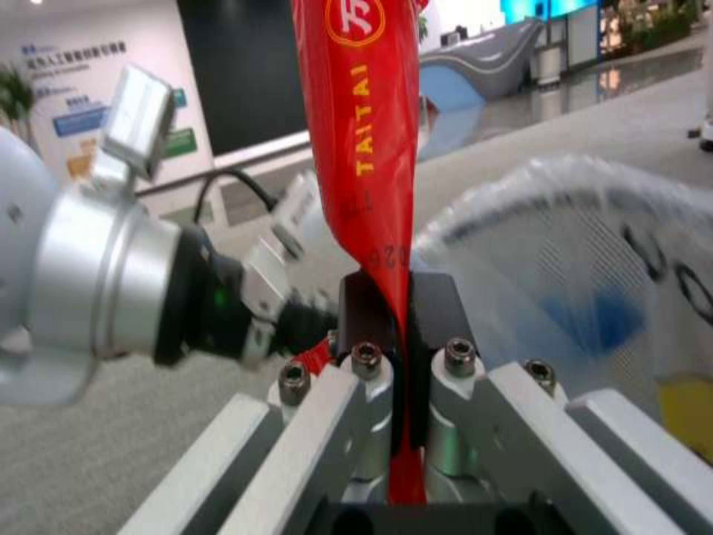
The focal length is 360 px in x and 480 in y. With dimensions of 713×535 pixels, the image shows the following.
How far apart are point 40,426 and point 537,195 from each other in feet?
4.41

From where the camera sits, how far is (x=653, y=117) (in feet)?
7.60

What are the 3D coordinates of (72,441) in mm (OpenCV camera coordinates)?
(-735, 336, 912)

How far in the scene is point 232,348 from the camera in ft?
0.67

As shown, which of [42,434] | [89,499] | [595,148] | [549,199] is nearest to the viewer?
[549,199]

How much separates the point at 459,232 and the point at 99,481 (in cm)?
90.7

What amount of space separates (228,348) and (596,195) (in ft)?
0.72

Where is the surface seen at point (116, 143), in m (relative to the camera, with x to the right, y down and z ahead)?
(-0.119, -0.046, 0.174)

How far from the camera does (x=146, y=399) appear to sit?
994 mm

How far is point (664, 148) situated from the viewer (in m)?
1.72

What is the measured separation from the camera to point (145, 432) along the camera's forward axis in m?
0.88

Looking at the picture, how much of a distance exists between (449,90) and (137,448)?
5.77 metres

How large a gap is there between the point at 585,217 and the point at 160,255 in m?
0.23

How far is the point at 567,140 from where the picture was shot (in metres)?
2.33

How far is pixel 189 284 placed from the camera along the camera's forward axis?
18.8cm

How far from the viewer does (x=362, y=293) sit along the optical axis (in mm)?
111

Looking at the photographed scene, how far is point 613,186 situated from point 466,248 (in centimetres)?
8.3

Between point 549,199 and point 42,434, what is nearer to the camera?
point 549,199

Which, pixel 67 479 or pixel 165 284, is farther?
pixel 67 479

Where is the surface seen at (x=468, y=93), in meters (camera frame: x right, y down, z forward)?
(1.751, -2.080, 5.690)

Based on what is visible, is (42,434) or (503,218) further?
(42,434)

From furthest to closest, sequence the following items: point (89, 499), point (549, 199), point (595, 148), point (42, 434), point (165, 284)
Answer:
point (595, 148) > point (42, 434) > point (89, 499) > point (549, 199) > point (165, 284)

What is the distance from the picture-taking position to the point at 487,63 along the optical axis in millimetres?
5605
